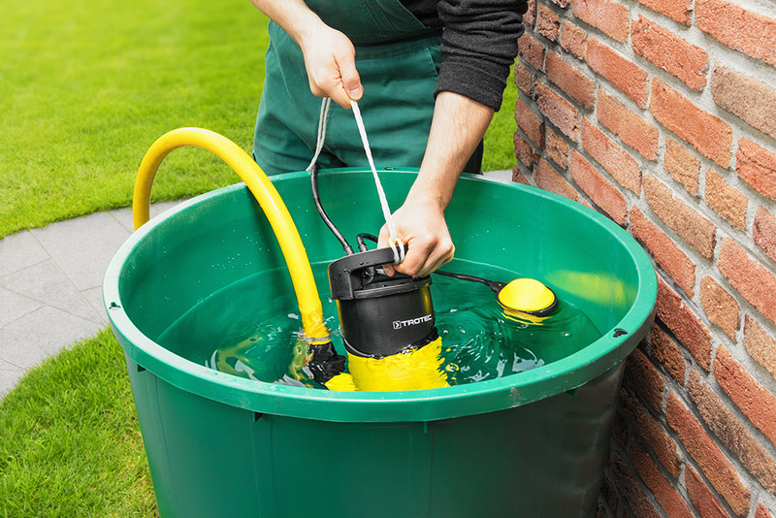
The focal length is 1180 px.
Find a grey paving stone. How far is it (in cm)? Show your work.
Position in the image: (83, 246)
Endpoints: (48, 252), (128, 236)
Span in the image = √((128 - 48)² + (252 - 236)²) = 82 px
Real span ≈ 23.4 cm
Distance = focal length · real span / span in the image = 1180 · 23.4 / 82 = 336.7 cm
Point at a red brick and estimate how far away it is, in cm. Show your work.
Position in the image: (692, 123)
Endpoints: (652, 90), (729, 154)
Span in the image = √((729 - 652)² + (154 - 90)²) = 100 px
Real span ≈ 16.1 cm
Distance = focal length · real span / span in the image = 1180 · 16.1 / 100 = 190.0 cm
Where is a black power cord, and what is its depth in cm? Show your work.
Position in the image: (324, 213)
Endpoints: (310, 171), (346, 254)
Span in the image = √((346 - 310)² + (254 - 171)²) = 90 px
Real span ≈ 17.1 cm
Distance = focal length · real span / span in the image = 1180 · 17.1 / 90 = 224.2 cm
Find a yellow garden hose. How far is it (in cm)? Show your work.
Position in the image: (264, 200)
Endpoints: (165, 134), (328, 339)
Span in the image = √((328 - 165)² + (339 - 134)²) = 262 px
Real span ≈ 48.9 cm
Distance = focal length · real span / span in the image = 1180 · 48.9 / 262 = 220.2 cm
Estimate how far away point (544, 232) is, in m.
2.300
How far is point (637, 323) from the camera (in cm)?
177.6
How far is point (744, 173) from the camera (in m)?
1.778
